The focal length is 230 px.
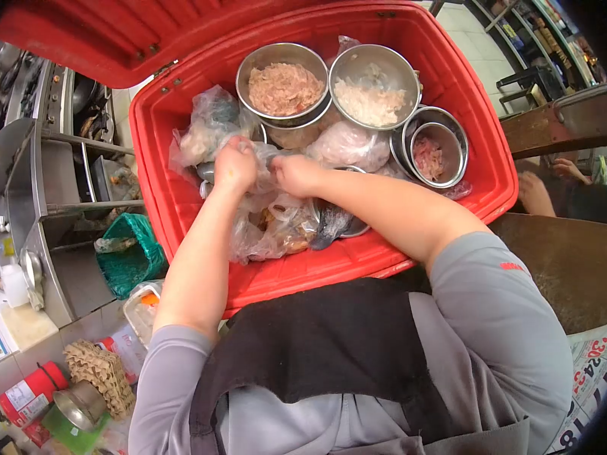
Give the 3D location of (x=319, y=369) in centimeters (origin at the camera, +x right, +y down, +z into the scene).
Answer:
(1.5, 11.4, 16.2)

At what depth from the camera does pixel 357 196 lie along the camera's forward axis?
335mm

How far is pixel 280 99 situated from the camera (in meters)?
0.394

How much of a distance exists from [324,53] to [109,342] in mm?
1262

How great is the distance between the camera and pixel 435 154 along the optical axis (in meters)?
0.430

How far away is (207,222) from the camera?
0.313 metres

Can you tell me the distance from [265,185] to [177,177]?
0.577 ft

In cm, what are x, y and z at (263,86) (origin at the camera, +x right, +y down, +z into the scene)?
(-7.2, -27.6, 39.2)

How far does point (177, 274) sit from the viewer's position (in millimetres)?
285

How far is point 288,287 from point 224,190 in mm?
176

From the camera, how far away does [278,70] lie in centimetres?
37.8

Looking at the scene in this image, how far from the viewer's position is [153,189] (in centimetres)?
33.7

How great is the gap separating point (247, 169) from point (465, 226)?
0.323 m

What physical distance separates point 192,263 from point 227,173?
148mm

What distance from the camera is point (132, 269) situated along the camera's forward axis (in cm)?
98.1

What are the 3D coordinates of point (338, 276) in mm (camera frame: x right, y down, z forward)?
(53, 73, 343)

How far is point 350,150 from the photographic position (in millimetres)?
438
